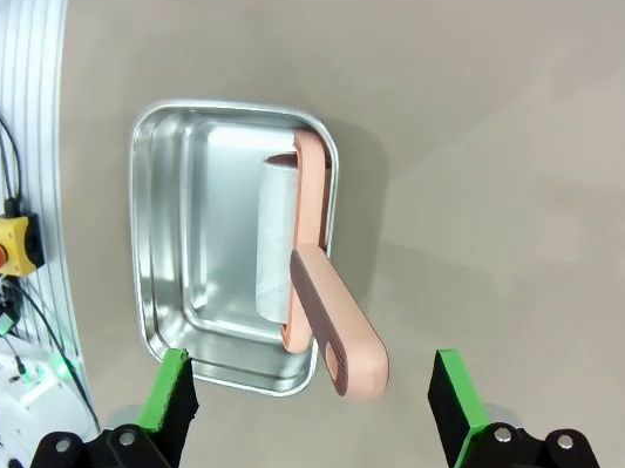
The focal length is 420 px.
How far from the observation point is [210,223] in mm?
310

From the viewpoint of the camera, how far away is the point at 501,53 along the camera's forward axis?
237 millimetres

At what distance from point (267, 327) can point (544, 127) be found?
24.8 cm

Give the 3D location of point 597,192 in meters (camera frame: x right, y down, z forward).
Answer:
(0.196, -0.030, 0.248)

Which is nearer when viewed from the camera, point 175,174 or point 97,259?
point 175,174

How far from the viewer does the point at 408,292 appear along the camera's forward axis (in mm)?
296

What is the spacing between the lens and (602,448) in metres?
0.302

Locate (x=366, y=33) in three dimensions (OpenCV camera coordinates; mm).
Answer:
(34, -128, 251)

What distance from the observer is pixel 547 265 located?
0.886ft

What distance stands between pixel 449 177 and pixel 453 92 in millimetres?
56

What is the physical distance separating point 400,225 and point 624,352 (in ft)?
0.726

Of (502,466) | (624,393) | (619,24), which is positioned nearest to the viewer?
(502,466)

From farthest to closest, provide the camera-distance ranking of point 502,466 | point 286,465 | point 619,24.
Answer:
point 286,465 > point 619,24 > point 502,466

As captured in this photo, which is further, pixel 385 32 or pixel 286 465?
pixel 286 465

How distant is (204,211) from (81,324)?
18.7 cm

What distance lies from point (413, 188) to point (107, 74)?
0.804ft

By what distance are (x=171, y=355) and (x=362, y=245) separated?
0.186 metres

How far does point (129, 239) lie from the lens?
1.073ft

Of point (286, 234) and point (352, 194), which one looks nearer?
point (286, 234)

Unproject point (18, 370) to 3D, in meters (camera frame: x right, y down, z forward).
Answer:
(-0.482, 0.215, 0.552)

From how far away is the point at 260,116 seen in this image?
0.806 feet

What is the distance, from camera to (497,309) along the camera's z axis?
0.286 meters

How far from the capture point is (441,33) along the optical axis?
24.2cm
